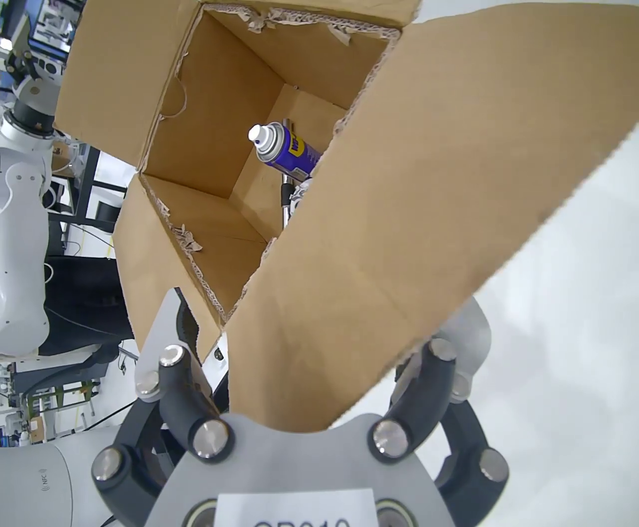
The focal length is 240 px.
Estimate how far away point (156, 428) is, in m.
0.075
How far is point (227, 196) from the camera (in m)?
0.464
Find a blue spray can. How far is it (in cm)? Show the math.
Position in the image: (287, 145)
Edges: (273, 167), (291, 131)
Apparent size = sqrt((291 - 273)^2 + (167 - 131)^2) = 40 px
True size: about 4.3 cm
Distance from the camera = focal length * true size / apparent size = 240 * 4.3 / 40 = 25.8 cm
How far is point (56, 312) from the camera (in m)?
0.726
